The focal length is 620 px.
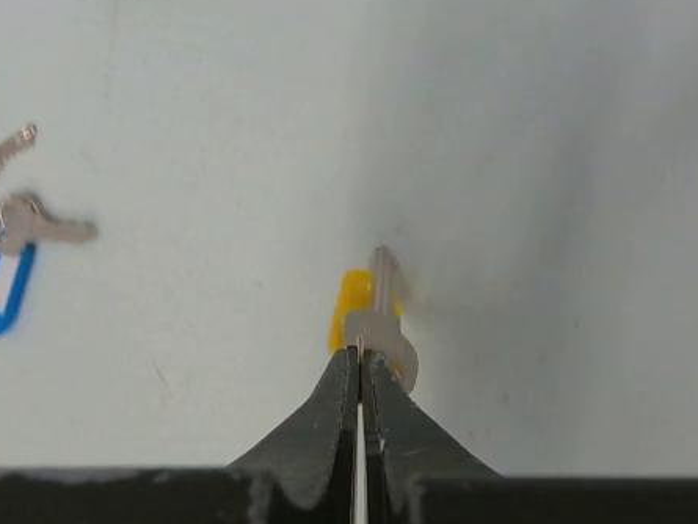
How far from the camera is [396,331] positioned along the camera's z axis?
0.610ft

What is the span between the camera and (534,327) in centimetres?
18.1

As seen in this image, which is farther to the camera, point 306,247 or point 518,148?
point 306,247

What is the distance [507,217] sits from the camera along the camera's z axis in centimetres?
18.5

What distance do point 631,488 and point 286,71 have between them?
20.3 cm

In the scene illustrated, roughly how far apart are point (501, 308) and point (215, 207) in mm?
108

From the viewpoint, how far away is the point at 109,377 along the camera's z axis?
0.793ft

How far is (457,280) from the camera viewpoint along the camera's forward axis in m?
0.190

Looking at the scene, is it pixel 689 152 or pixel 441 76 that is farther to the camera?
pixel 441 76

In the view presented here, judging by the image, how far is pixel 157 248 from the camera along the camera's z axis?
0.769ft

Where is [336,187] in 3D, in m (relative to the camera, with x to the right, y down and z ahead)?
(-0.004, -0.025, 0.207)

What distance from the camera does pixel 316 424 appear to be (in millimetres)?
96

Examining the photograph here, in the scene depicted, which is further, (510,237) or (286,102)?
(286,102)

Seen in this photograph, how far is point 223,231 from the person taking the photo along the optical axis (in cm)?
22.3

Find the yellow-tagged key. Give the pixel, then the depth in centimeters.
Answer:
(375, 327), 18.2 centimeters

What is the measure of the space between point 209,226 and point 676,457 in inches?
6.64

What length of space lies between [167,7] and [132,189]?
0.228 ft

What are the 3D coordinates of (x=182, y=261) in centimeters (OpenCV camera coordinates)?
(-6.2, 0.0, 23.0)
